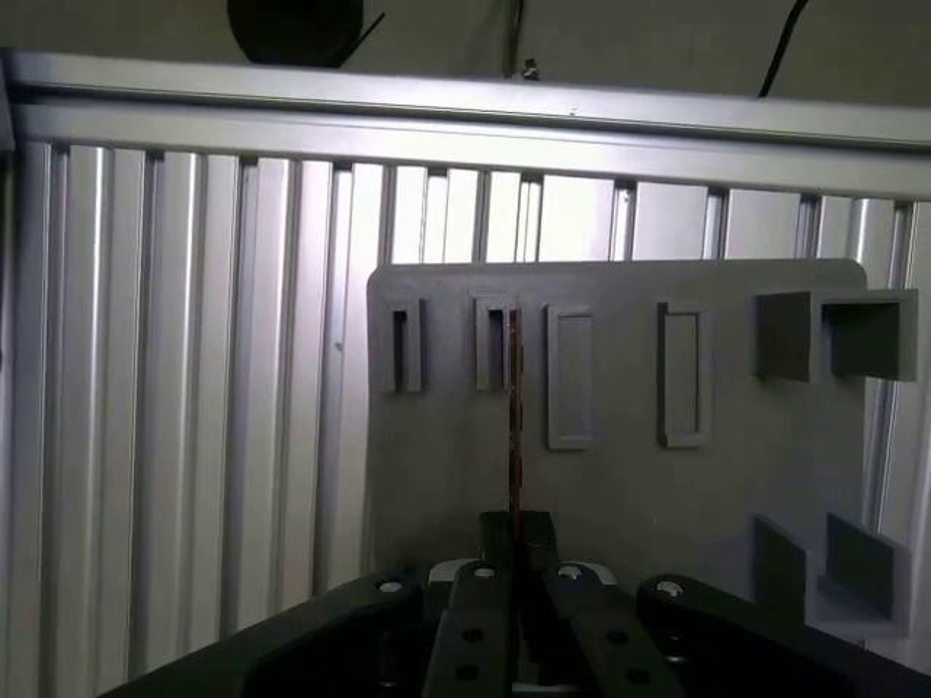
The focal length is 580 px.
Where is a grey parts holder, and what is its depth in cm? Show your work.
Location: (661, 444)
Edge pixels: (370, 427), (862, 430)
Apparent size = √((862 - 370)² + (430 - 427)²) = 492 px
Real size ≈ 20.6 cm
Distance = focal length · real size / apparent size = 580 · 20.6 / 492 = 24.3 cm
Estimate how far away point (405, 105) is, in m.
0.237
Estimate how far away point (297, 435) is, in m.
0.246
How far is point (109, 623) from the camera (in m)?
0.250
